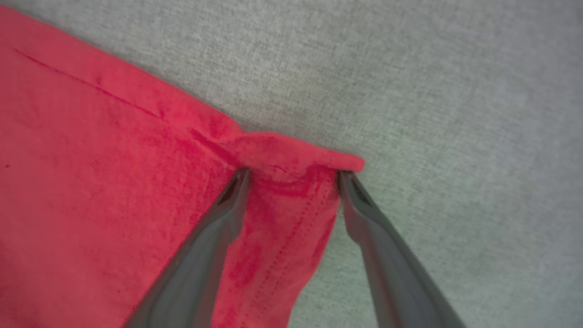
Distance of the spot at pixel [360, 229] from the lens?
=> Around 7.7 centimeters.
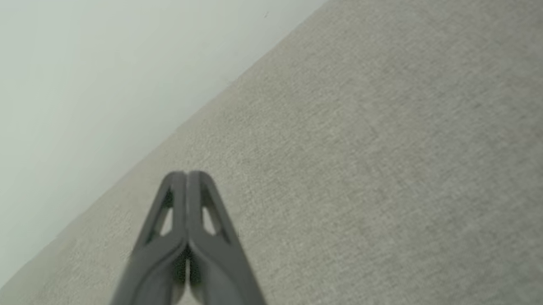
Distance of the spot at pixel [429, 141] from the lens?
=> Around 22.4 centimeters.
